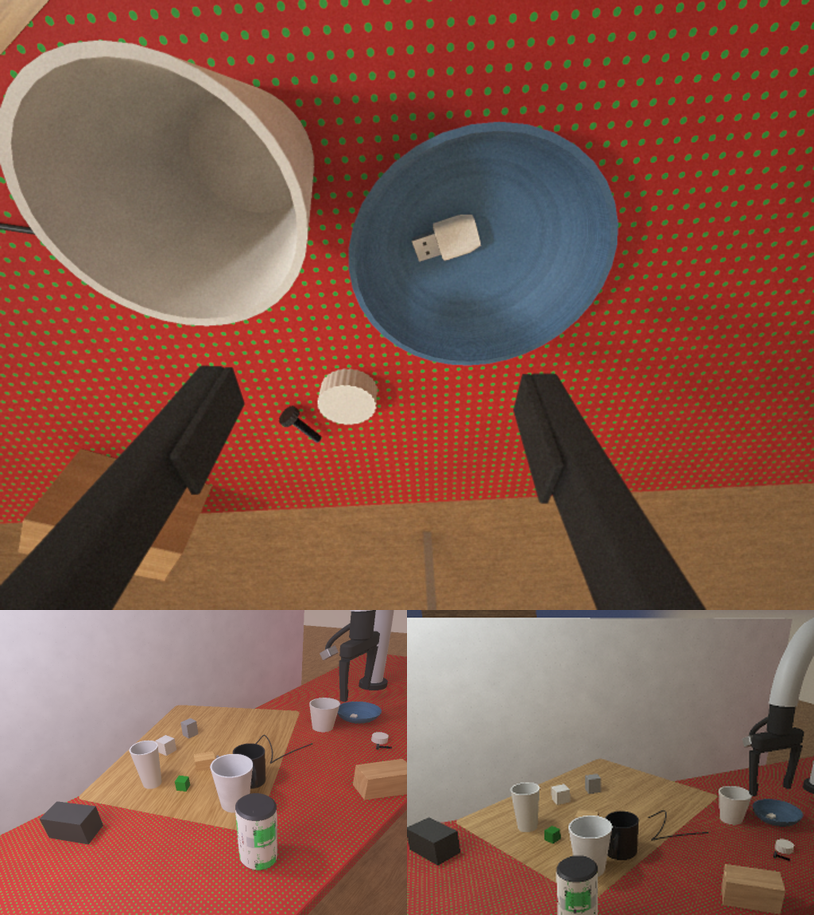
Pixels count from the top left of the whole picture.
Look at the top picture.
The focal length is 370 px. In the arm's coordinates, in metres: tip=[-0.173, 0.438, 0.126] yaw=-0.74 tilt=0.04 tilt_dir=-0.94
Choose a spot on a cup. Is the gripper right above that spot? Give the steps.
Cup: at (159, 180)
Where the gripper would land: (385, 266)
Gap right in the image ~ -0.088 m
Gap up in the image ~ 0.046 m
Image right, in the arm's axes = (cos(yaw), sin(yaw)) = (cos(-0.74), sin(-0.74)) = (0.738, -0.674)
Image up, in the arm's axes = (-sin(yaw), cos(yaw)) = (0.674, 0.738)
Move = gap right * image right + gap up * image up = -0.088 * (0.738, -0.674) + 0.046 * (0.674, 0.738) = (-0.034, 0.093) m
New position = tip + move = (-0.173, 0.438) + (-0.034, 0.093) = (-0.207, 0.531) m
Distance to move = sqrt((-0.034)**2 + 0.093**2) = 0.099 m
Lined up (within 0.02 m)? 0.099 >= 0.02, so no
